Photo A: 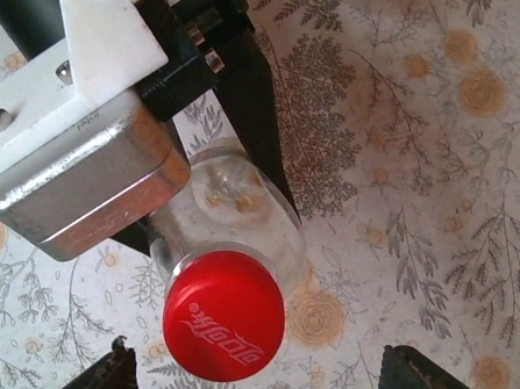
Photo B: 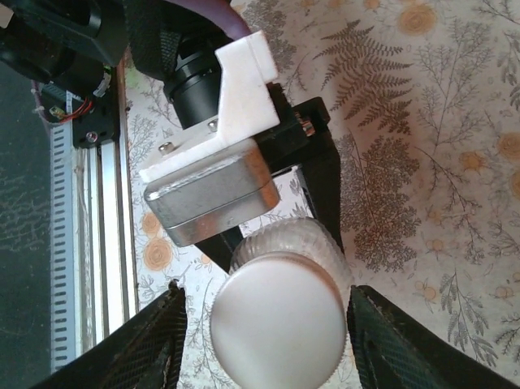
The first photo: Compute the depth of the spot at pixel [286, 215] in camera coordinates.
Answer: about 7.1 in
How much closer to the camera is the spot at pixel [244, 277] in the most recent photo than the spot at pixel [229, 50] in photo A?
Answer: 2.5 in
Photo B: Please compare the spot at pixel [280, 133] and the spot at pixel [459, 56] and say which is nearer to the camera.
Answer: the spot at pixel [280, 133]
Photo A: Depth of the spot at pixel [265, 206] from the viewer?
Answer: about 6.8 in
